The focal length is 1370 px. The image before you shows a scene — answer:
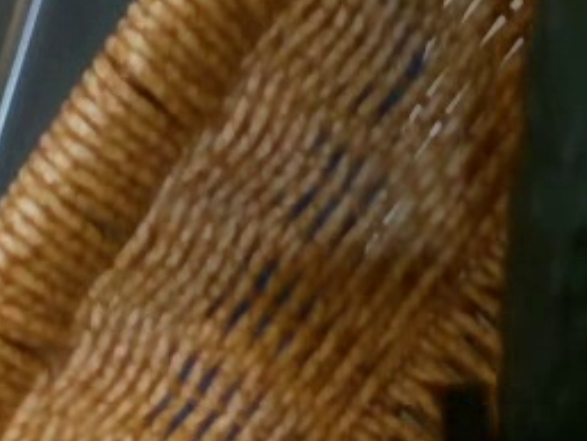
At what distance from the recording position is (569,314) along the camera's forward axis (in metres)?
0.15

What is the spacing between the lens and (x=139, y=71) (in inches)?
7.38

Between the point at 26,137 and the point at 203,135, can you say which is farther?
the point at 26,137

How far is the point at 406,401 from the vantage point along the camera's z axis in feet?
0.76

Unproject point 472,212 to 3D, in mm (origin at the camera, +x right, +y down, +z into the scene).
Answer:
(29, -1, 226)

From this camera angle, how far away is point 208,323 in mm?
221

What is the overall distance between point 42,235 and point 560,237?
0.08 meters

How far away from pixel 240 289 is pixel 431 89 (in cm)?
4.4

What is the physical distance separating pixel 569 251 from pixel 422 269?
74mm

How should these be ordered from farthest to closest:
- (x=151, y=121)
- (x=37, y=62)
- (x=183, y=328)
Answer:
(x=37, y=62) > (x=183, y=328) > (x=151, y=121)

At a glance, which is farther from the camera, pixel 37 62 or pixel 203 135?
pixel 37 62

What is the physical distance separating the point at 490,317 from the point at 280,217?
0.135 feet

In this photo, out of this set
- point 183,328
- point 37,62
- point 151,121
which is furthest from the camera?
point 37,62

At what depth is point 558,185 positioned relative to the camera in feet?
0.51

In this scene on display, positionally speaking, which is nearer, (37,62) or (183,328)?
(183,328)

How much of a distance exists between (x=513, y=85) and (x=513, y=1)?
14mm

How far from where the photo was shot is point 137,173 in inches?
7.77

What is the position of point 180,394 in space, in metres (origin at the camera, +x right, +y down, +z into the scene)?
(-0.018, 0.028, 0.224)

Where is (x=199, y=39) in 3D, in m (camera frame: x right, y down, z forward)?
(-0.013, -0.025, 0.190)

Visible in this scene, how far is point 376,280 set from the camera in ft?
0.74

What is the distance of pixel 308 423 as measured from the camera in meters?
0.23

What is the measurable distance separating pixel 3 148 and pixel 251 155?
162 millimetres

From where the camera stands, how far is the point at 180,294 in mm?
216
